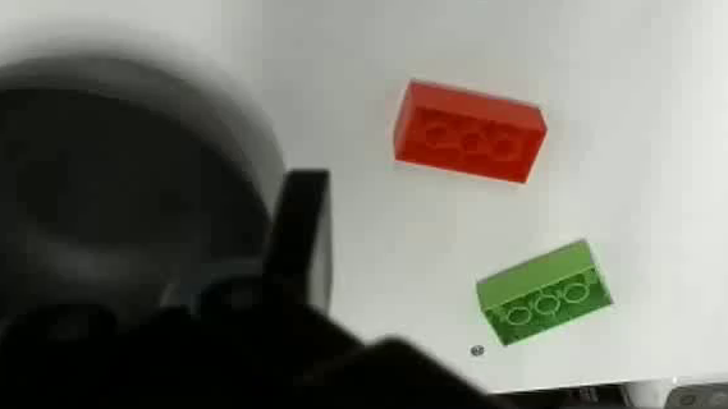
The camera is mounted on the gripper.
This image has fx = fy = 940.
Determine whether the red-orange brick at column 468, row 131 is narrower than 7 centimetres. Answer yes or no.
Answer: yes
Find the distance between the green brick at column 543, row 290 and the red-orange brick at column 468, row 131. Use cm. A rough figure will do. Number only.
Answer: 12
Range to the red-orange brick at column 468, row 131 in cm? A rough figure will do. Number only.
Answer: 43
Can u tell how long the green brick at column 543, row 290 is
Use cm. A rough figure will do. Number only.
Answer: 7
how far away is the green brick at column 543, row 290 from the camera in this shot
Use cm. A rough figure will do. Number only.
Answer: 50
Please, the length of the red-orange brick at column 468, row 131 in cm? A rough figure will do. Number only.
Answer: 7
